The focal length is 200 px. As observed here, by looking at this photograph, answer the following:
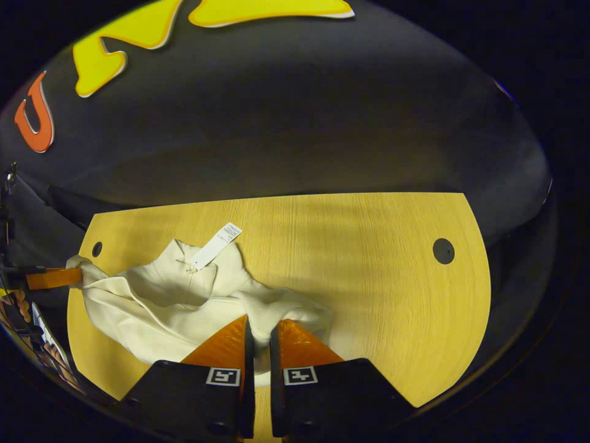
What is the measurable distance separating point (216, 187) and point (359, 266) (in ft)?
1.07

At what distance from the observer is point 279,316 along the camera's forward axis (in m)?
0.12

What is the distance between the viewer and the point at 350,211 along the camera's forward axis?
400 millimetres

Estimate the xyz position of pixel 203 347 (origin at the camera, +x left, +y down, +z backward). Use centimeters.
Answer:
(4.6, 7.9, -7.8)

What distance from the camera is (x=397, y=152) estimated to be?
27.0 cm

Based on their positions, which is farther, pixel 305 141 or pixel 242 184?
pixel 242 184

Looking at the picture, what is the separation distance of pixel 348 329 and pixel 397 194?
1.102 ft

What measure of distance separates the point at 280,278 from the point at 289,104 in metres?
0.30

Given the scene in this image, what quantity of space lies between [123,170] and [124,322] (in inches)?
13.67

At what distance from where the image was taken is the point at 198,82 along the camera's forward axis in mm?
156

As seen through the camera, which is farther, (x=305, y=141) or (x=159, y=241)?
(x=159, y=241)

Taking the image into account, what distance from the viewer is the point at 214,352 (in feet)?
0.25

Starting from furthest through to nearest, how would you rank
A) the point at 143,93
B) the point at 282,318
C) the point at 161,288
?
the point at 161,288, the point at 143,93, the point at 282,318

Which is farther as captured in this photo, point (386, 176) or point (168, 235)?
point (168, 235)

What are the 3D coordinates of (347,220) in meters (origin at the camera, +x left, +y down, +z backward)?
(-0.106, -0.002, -0.388)

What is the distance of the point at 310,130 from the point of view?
0.24 meters

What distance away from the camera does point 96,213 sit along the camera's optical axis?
1.482 ft

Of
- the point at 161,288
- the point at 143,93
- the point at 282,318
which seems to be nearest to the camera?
the point at 282,318

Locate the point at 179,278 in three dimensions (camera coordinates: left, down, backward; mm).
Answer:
(226, 129, -328)

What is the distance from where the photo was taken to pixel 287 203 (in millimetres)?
424

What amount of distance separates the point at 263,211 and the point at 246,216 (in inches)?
1.48

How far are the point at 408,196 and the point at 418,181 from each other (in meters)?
0.07

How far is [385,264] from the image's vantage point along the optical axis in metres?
0.33
